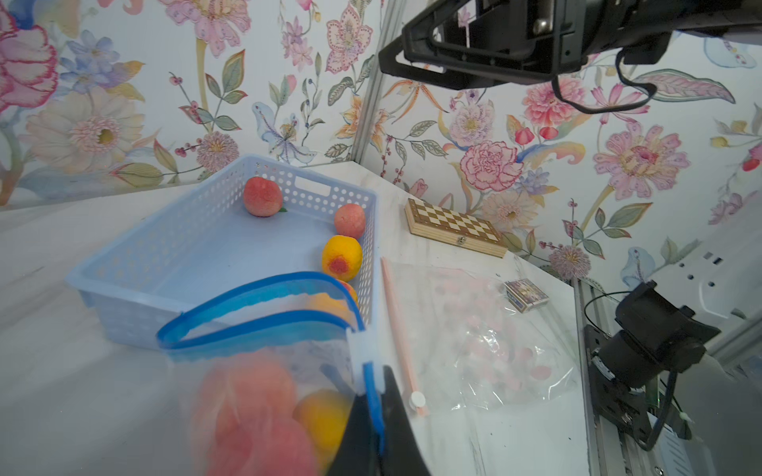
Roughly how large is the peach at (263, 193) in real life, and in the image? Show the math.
Real size ≈ 6.0 cm
Opposite edges: (260, 216), (266, 179)
Apparent size = √((266 - 260)² + (216 - 179)²) = 37 px
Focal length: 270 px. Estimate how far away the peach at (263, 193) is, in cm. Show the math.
Distance = focal length × real size / apparent size = 270 × 6.0 / 37 = 43.8 cm
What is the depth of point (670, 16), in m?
0.163
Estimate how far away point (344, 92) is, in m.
0.789
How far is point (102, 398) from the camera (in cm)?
21.8
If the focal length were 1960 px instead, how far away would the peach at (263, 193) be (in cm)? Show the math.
Distance = focal length × real size / apparent size = 1960 × 6.0 / 37 = 317.8 cm
